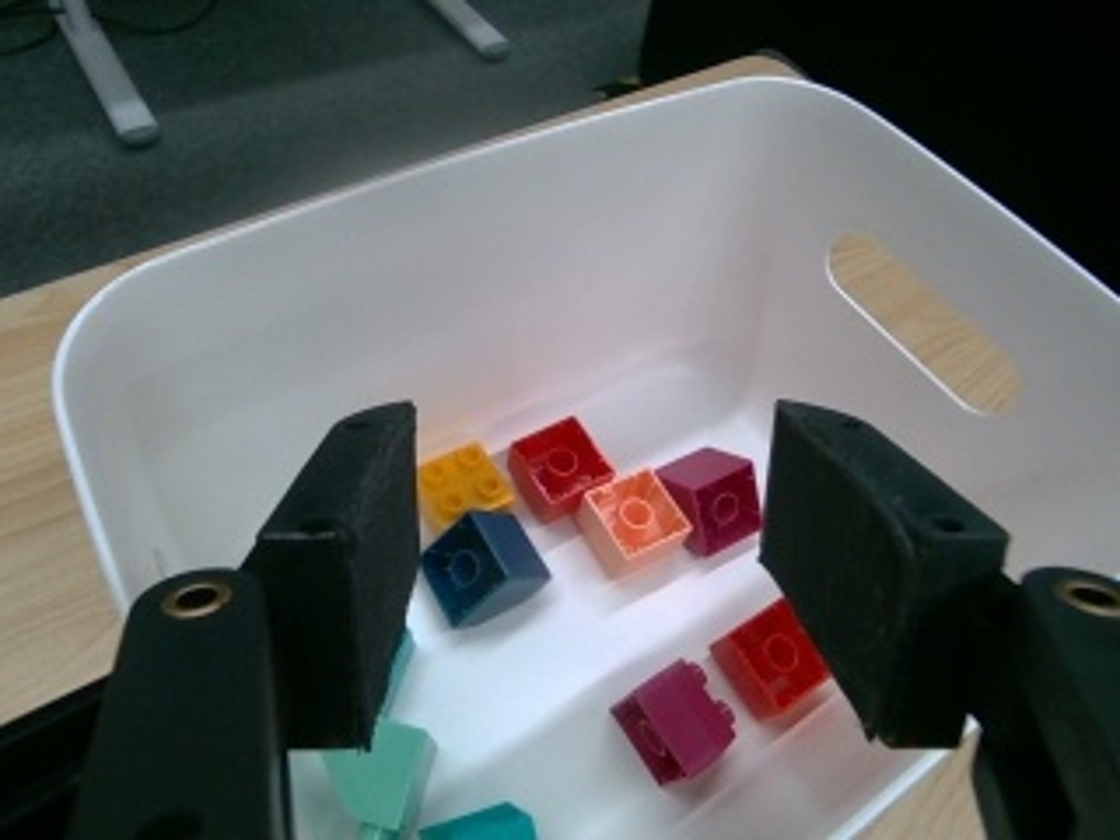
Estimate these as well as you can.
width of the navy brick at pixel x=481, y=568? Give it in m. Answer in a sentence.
The estimated width of the navy brick at pixel x=481, y=568 is 0.039 m.
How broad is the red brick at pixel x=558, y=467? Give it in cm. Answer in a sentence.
A grasp on the red brick at pixel x=558, y=467 requires a jaw opening of about 3.6 cm.
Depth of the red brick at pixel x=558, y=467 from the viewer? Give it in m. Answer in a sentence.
Along the camera's viewing axis, the red brick at pixel x=558, y=467 is 0.314 m out.
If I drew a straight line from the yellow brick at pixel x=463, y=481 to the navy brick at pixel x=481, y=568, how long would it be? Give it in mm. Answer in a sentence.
The distance of the yellow brick at pixel x=463, y=481 from the navy brick at pixel x=481, y=568 is about 38 mm.
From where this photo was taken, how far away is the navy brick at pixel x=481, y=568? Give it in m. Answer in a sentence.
The navy brick at pixel x=481, y=568 sits 0.276 m from the camera.
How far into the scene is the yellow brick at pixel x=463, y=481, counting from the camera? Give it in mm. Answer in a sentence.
Looking through the camera, the yellow brick at pixel x=463, y=481 is about 298 mm away.
